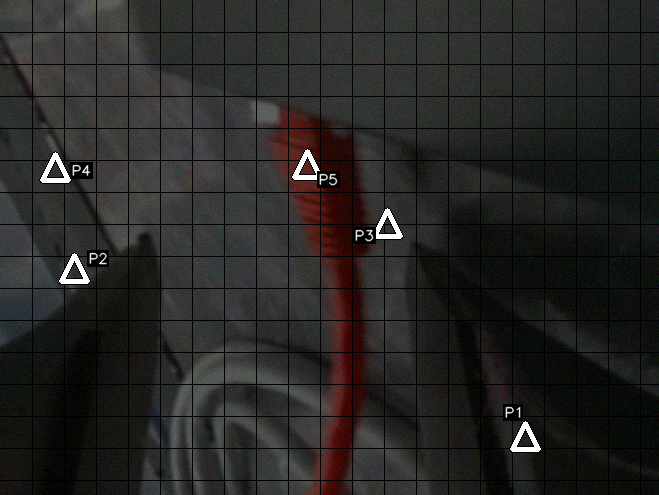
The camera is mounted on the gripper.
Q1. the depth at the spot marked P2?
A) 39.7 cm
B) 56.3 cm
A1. A)

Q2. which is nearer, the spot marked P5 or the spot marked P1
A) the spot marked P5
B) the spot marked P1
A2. B)

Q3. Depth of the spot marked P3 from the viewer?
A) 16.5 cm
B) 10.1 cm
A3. A)

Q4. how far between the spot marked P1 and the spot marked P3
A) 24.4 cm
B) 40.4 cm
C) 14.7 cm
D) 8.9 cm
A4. D)

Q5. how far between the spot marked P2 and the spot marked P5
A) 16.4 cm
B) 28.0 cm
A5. B)

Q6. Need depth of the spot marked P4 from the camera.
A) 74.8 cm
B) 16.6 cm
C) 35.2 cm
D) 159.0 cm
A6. C)

